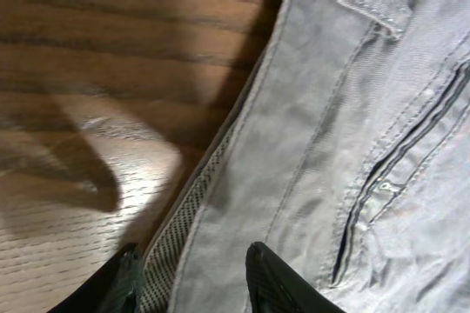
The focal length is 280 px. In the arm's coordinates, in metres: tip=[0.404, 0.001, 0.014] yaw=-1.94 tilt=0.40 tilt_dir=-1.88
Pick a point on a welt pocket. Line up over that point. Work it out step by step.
Welt pocket: at (386, 182)
Spot straight below the gripper: (176, 227)
Error right in the picture: about 0.120 m
Error up in the picture: about -0.005 m (measured in the arm's xy plane; from this camera angle, the point appears above the landing spot)
Picture right, in the arm's axes = (cos(yaw), sin(yaw)) = (cos(-1.94), sin(-1.94)) = (-0.361, -0.933)
Picture up, in the arm's axes = (-sin(yaw), cos(yaw)) = (0.933, -0.361)
Move = error right * picture right + error up * picture up = 0.120 * (-0.361, -0.933) + (-0.005) * (0.933, -0.361) = (-0.048, -0.110) m
Target = tip + move = (0.404, 0.001) + (-0.048, -0.110) = (0.356, -0.109) m
Length of the move = sqrt((-0.048)^2 + (-0.110)^2) = 0.120 m
Lined up to begin with (within 0.02 m)? 0.120 >= 0.02, so no
